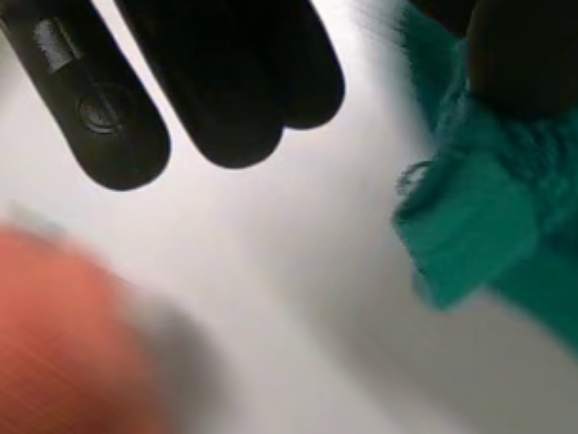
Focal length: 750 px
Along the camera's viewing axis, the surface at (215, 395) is 10.5 inches out.
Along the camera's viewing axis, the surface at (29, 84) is 20.9 inches out.
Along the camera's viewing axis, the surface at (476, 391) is 7.9 inches out.
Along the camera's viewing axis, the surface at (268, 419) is 9.7 inches out.
